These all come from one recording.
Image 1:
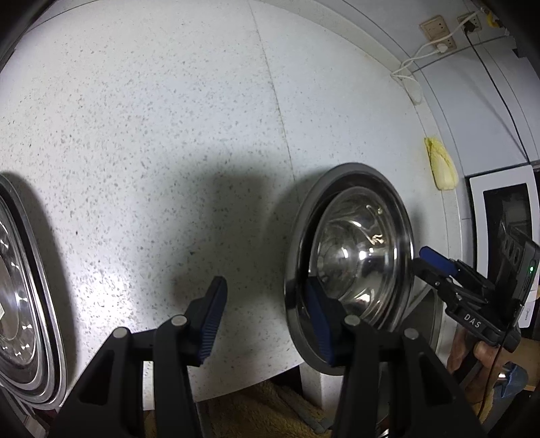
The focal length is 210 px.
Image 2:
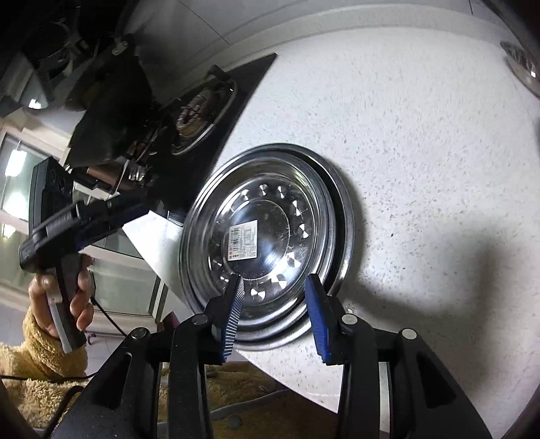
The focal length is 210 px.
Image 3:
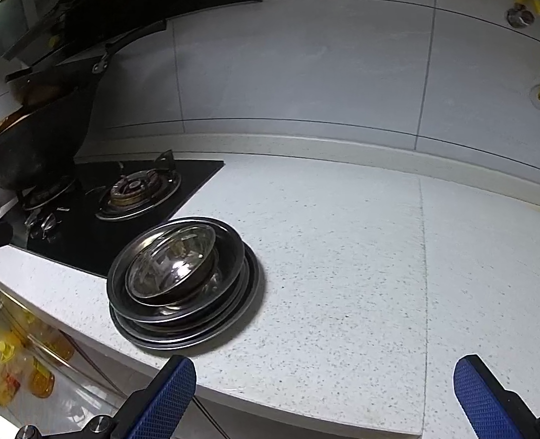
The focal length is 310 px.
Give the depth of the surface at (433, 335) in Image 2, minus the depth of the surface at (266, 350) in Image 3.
-21 cm
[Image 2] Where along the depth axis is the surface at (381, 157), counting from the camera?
~16 cm
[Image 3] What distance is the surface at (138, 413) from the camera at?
~7 cm
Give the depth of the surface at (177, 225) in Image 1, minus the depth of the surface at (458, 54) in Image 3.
-33 cm
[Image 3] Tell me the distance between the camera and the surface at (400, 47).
~51 cm
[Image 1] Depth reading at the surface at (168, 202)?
~13 cm
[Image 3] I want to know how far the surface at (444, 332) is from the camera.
~30 cm
